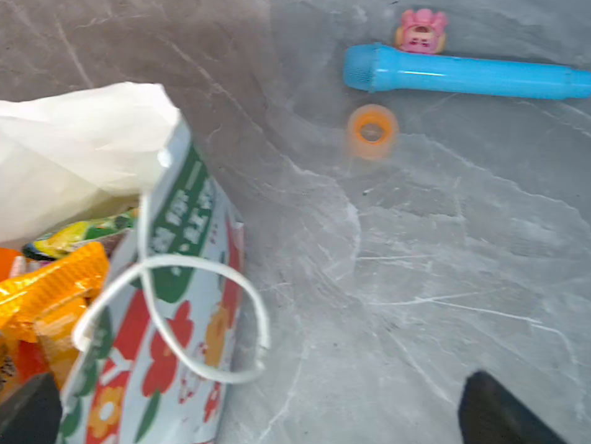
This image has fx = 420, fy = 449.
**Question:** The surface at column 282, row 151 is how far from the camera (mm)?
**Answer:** About 452 millimeters from the camera.

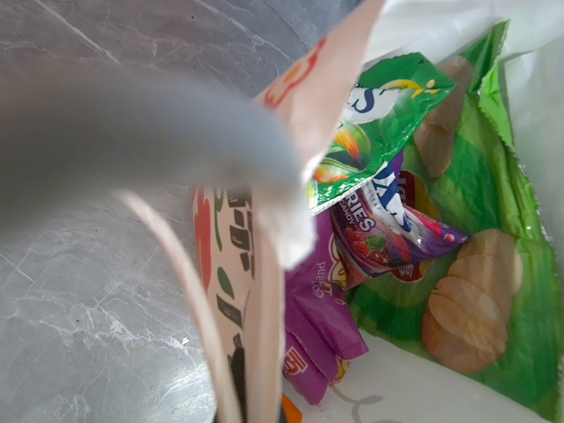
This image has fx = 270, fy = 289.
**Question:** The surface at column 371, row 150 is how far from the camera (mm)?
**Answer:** About 162 millimeters from the camera.

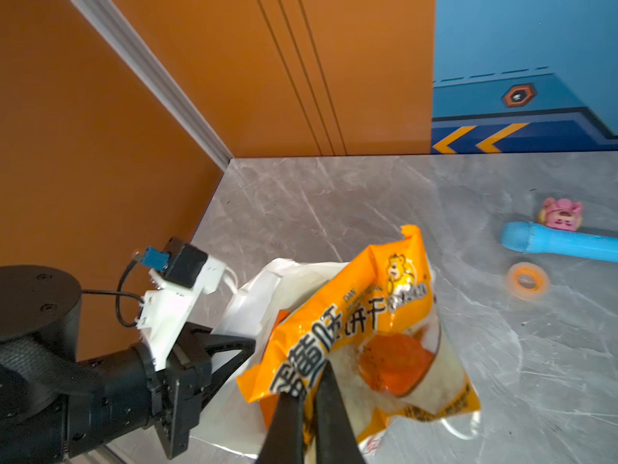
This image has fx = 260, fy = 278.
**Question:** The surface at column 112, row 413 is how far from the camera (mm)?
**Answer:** About 186 millimeters from the camera.

